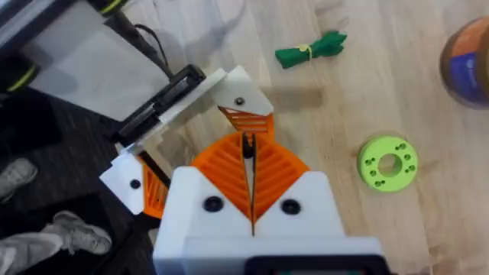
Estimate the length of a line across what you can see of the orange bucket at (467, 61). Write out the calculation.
Actual size ≈ 11.9 cm
Opposite edges: (464, 25), (464, 104)
Apparent size = 104 - 25 = 79 px
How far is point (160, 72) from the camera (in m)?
0.237
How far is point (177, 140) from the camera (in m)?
0.445
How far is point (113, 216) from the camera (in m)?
1.394
